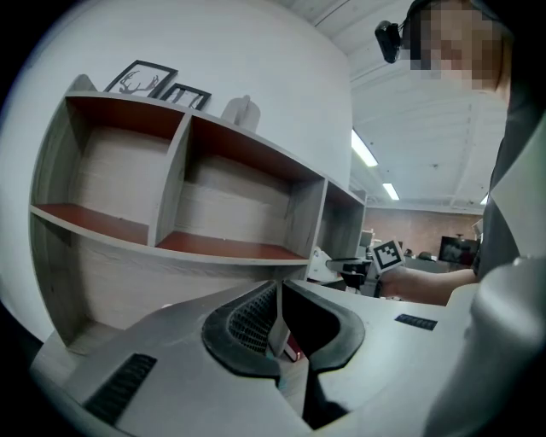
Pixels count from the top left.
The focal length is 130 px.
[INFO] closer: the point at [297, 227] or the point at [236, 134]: point at [236, 134]
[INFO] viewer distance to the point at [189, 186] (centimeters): 26
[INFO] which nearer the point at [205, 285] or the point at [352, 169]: point at [205, 285]
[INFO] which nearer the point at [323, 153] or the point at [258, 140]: point at [258, 140]
